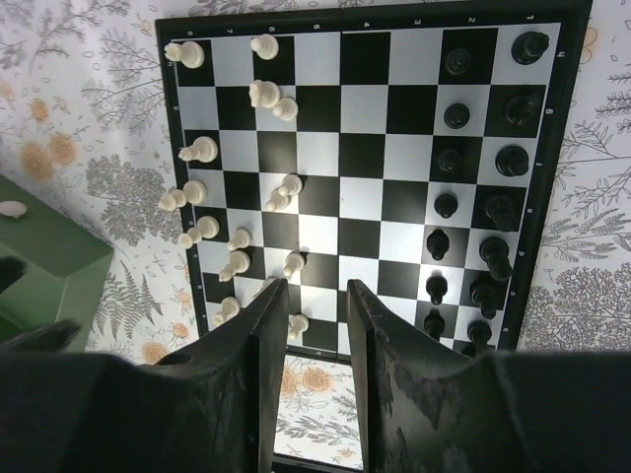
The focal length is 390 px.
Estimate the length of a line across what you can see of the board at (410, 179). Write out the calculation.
Real size ≈ 25.4 cm
Edge pixels: (208, 192), (553, 171)
Apparent size = √((553 − 208)² + (192 − 171)²) = 346 px
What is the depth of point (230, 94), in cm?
28.5
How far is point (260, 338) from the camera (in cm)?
9.1
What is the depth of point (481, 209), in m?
0.266
